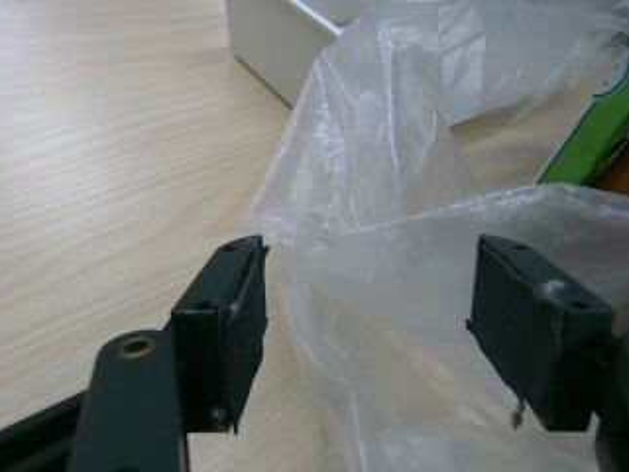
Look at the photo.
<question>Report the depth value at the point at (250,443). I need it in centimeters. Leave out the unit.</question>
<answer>16.4</answer>
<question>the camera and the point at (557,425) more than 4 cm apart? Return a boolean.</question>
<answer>True</answer>
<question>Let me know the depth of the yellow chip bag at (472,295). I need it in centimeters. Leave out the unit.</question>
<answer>No yellow chip bag visible</answer>
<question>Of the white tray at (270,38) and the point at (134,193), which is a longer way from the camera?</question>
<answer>white tray at (270,38)</answer>
